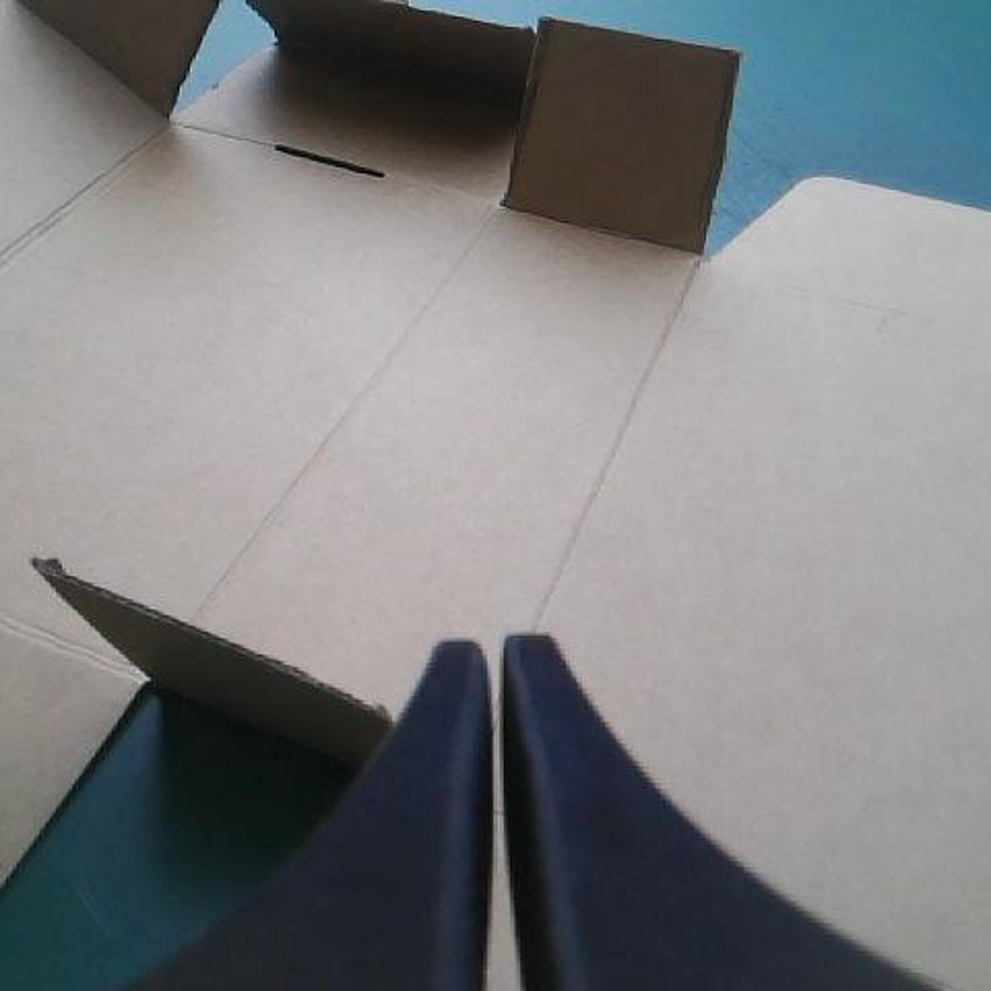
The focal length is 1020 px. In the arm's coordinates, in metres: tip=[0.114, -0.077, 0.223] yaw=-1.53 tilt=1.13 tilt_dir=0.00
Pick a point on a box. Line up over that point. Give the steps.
Box: at (349, 352)
Going straight down, the gripper lands: below the picture
Error right in the picture ≈ -0.042 m
Error up in the picture ≈ 0.252 m
Picture right, in the arm's axes = (cos(yaw), sin(yaw)) = (cos(-1.53), sin(-1.53)) = (0.041, -0.999)
Picture up, in the arm's axes = (-sin(yaw), cos(yaw)) = (0.999, 0.041)
Move = error right × picture right + error up × picture up = -0.042 × (0.041, -0.999) + 0.252 × (0.999, 0.041) = (0.250, 0.052) m
Target = tip + move = (0.114, -0.077) + (0.250, 0.052) = (0.364, -0.025) m
Length of the move = √(0.250² + 0.052²) = 0.255 m
Lined up before the move (within 0.02 m)? 0.255 ≥ 0.02, so no
